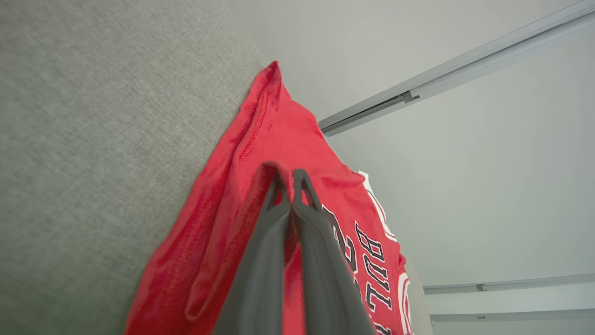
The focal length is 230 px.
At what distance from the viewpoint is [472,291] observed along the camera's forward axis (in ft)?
3.46

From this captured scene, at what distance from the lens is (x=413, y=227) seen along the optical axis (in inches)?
34.88

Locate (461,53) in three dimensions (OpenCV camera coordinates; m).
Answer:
(0.360, -0.233, 0.484)

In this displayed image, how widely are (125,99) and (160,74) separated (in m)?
0.03

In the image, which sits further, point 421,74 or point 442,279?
point 442,279

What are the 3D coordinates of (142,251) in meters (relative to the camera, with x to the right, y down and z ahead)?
(-0.070, 0.041, 0.101)

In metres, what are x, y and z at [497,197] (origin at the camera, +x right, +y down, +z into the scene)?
(0.643, 0.117, 0.708)

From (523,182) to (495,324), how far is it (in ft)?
2.50

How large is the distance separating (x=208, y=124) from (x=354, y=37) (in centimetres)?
47.0

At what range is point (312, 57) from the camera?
0.55 metres

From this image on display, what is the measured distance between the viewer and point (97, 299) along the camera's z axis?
0.08m

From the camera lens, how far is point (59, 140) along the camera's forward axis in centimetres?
9.0

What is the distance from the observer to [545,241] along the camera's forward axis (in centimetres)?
78.5

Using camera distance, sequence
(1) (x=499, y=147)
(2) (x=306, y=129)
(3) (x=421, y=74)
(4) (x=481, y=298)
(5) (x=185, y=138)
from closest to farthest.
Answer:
(5) (x=185, y=138) < (2) (x=306, y=129) < (3) (x=421, y=74) < (1) (x=499, y=147) < (4) (x=481, y=298)

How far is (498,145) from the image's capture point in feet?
1.97

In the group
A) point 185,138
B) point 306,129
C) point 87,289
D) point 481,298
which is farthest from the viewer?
point 481,298

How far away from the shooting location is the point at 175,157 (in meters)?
0.13

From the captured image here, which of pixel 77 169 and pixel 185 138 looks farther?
pixel 185 138

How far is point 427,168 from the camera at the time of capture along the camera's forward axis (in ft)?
2.29

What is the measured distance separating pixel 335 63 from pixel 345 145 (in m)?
0.25

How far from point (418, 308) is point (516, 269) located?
0.88m

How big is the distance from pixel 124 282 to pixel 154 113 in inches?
3.37

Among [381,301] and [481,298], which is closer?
[381,301]
